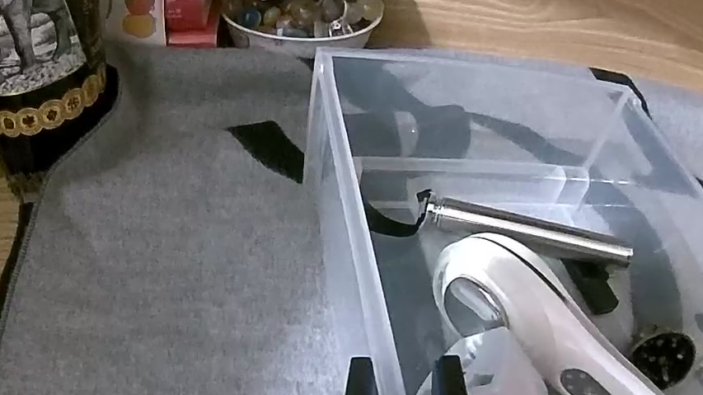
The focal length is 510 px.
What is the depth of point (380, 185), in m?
0.243
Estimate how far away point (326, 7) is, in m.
0.282
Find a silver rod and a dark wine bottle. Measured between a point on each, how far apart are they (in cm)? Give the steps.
Silver rod: at (565, 242), depth ≈ 22.6 cm
Dark wine bottle: at (44, 26), depth ≈ 15.2 cm
Gap in the image plane ≈ 23.7 cm
Depth gap = 22.6 − 15.2 = 7.4 cm
Straight-line distance = √(gap in the image plane² + depth gap²) = √(23.7² + 7.4²) = 24.8 cm
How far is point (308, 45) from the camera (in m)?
0.277
